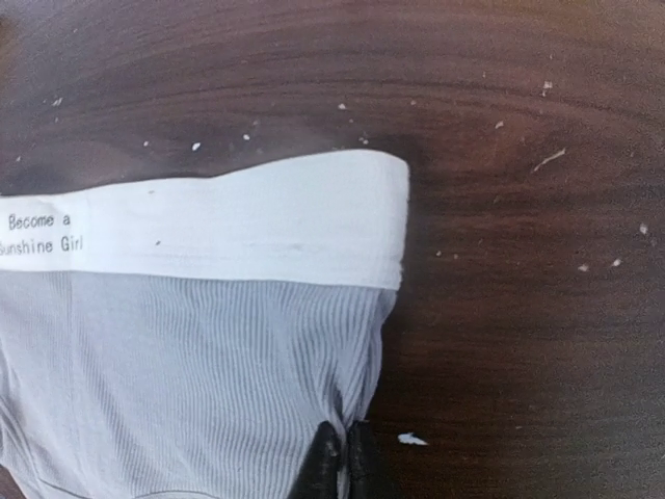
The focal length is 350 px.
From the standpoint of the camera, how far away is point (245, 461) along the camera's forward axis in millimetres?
104

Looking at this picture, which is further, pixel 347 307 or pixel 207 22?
pixel 207 22

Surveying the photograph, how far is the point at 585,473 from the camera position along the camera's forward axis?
0.08 m

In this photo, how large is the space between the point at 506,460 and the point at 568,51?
138 millimetres

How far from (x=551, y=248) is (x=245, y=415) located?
0.11m

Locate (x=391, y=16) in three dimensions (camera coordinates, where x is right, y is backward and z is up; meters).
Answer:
(0.020, -0.108, 0.084)

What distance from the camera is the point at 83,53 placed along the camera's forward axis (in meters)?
0.15

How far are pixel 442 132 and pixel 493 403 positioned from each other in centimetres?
8.3

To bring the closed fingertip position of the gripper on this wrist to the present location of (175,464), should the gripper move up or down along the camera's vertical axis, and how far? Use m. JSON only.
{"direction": "down", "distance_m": 0.030}

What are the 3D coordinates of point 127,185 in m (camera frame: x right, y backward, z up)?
(-0.085, -0.125, 0.025)

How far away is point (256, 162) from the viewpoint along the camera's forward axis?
0.12m

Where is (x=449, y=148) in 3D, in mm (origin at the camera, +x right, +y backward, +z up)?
(34, -100, 30)

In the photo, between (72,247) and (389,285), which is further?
(72,247)

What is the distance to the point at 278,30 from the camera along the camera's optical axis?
0.12 m

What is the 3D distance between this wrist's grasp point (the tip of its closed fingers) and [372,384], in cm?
1.8

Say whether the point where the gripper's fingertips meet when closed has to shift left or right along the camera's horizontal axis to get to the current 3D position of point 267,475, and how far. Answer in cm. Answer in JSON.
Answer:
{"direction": "left", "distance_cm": 2.5}

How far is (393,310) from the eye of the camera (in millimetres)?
100

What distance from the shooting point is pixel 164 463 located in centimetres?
11.1

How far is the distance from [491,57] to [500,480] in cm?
13.8

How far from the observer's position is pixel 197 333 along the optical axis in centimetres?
11.2

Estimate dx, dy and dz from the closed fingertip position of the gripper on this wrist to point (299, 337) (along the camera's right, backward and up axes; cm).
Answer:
(-1.3, -1.1, 2.8)

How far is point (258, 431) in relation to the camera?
0.10 meters

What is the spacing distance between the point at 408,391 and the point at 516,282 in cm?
4.5

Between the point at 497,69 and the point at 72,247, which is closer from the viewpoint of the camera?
the point at 497,69
